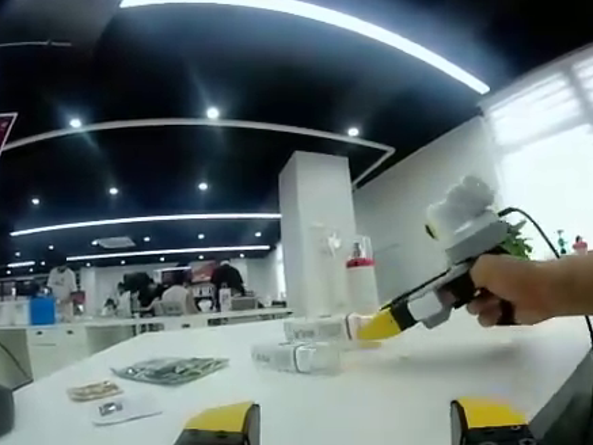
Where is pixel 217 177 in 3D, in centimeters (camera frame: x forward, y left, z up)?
(380.9, 108.2, 63.6)

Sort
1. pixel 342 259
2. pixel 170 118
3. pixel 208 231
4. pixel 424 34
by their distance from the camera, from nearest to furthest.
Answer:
pixel 342 259 → pixel 424 34 → pixel 170 118 → pixel 208 231

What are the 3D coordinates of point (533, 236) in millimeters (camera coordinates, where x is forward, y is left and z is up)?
(1751, -1903, -37)

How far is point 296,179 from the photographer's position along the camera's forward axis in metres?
3.17

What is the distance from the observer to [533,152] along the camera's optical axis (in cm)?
178.4

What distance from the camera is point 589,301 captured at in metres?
0.13

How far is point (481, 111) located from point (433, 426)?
122.39 inches

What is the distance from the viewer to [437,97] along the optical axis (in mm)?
2393

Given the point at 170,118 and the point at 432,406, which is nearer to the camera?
the point at 432,406

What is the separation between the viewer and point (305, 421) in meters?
0.15

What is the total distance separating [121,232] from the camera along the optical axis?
4787mm

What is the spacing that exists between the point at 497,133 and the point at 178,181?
3866 mm

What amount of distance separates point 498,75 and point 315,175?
2.24 meters

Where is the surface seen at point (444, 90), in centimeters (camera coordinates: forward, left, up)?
(229.3, -132.6, 133.9)

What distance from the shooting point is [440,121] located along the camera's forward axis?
2728 mm

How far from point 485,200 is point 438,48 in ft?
7.71

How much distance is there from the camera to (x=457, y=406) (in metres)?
0.08

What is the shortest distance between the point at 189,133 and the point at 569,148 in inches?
143.36

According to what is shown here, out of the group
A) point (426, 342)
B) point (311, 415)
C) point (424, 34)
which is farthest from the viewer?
point (424, 34)

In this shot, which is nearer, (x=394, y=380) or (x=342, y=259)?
(x=394, y=380)

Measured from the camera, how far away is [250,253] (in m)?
5.38

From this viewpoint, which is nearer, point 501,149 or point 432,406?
point 432,406

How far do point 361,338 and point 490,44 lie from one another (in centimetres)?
265.5
